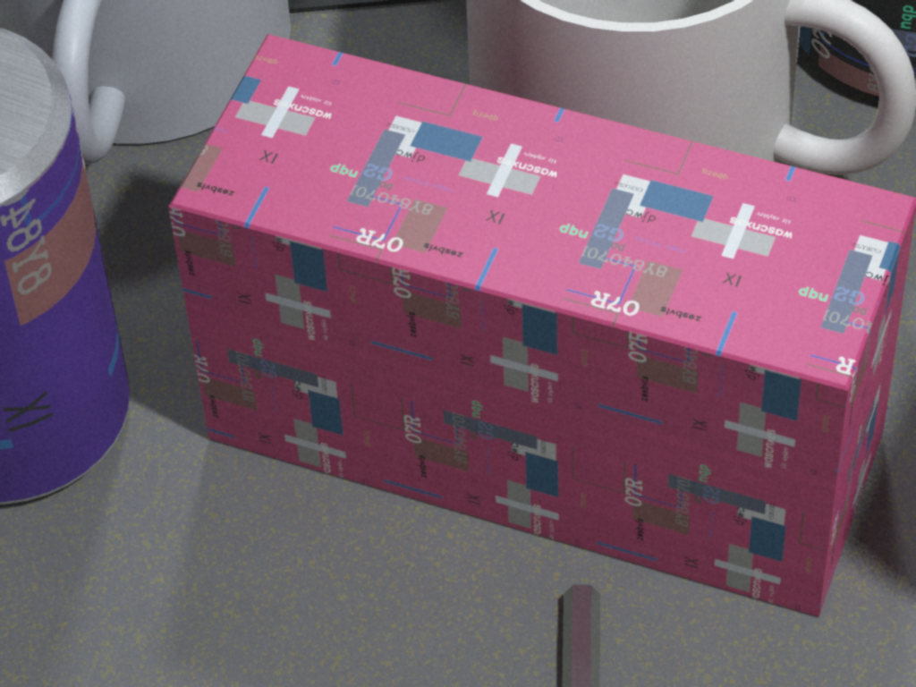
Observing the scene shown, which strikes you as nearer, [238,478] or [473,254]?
[473,254]

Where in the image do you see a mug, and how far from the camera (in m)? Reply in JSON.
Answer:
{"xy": [147, 60], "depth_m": 0.798}

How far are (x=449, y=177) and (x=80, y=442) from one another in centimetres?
12.9

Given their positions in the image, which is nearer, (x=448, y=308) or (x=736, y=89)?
(x=448, y=308)

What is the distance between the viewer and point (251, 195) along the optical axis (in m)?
0.684

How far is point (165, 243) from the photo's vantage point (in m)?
0.804

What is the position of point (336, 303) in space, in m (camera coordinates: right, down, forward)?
(-0.030, -0.010, 0.690)

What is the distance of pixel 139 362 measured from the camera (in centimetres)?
77.7

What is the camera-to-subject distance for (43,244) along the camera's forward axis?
67.8cm

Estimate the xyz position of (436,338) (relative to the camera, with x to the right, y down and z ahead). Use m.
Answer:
(-0.005, -0.001, 0.686)

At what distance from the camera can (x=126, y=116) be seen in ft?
2.677

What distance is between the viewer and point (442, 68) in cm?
84.2

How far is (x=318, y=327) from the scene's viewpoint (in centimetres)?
70.1

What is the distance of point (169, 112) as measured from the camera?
81.6cm

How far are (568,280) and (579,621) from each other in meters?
0.097

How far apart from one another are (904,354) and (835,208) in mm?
106

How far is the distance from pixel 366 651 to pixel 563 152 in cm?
13.7
